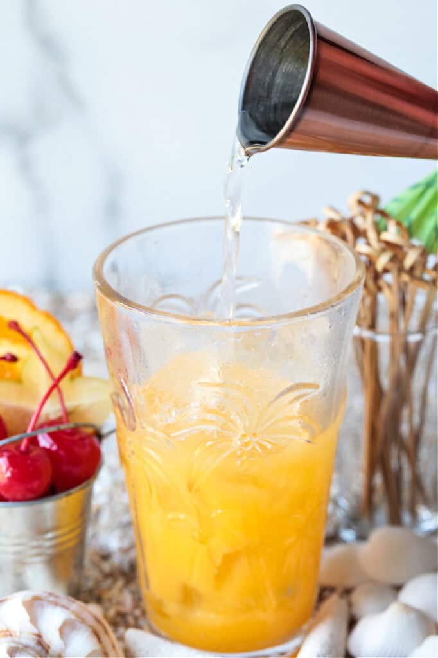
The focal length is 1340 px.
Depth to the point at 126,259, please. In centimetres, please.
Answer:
39.9 centimetres
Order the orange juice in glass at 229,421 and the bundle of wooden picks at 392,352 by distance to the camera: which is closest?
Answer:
the orange juice in glass
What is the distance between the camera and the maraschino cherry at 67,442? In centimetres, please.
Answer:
41.3 centimetres
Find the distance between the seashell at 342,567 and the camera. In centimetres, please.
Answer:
44.1 centimetres
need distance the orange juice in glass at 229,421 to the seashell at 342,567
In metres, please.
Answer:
0.093 metres
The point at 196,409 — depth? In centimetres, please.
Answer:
37.4 centimetres
